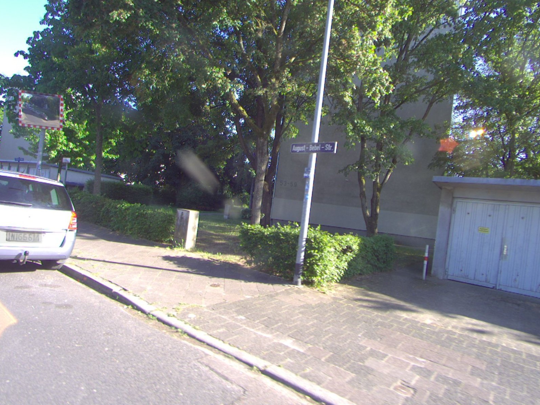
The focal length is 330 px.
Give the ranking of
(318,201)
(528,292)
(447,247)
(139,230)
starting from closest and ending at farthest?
(528,292) < (447,247) < (139,230) < (318,201)

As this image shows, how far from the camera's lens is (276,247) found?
274 inches

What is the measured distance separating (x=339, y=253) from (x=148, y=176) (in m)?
42.2

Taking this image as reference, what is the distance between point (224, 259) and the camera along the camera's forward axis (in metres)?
8.12

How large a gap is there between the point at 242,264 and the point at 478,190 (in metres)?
6.70

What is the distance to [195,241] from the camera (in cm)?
934

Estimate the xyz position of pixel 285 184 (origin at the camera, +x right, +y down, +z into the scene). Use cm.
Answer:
(104, -112, 2198)

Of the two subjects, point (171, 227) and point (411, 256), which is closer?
point (171, 227)

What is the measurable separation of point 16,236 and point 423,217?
20875 millimetres

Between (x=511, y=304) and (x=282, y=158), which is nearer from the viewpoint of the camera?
(x=511, y=304)

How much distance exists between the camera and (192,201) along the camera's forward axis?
4212cm

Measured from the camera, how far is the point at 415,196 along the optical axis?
21090mm

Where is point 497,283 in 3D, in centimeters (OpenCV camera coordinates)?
(603, 207, 875)

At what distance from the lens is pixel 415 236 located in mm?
20949

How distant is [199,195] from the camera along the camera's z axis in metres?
41.2

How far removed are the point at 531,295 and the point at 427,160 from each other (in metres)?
14.1

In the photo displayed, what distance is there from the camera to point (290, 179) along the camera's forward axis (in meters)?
21.9

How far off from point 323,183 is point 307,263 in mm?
15452

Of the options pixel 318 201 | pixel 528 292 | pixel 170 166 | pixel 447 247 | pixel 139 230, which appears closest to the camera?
pixel 528 292

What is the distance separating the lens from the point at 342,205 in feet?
70.7

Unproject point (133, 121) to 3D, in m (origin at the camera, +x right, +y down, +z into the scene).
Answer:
(-6.00, -3.41, 14.76)

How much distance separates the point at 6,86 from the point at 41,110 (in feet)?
15.8

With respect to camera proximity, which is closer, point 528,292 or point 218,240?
point 528,292
